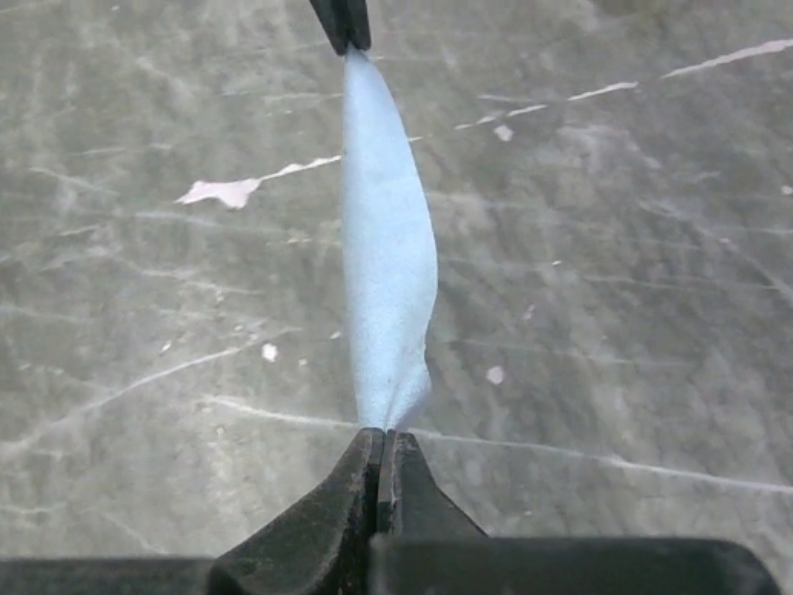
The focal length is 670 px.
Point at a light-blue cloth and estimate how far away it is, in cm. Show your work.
Position in the image: (391, 254)
Edges: (345, 241), (432, 234)
Size in pixels = √((432 - 345)² + (241 - 234)²) = 87 px
True size ≈ 2.4 cm
Distance = focal length × true size / size in pixels = 670 × 2.4 / 87 = 18.5 cm
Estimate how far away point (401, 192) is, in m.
0.18
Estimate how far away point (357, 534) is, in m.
0.09
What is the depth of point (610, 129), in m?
0.29
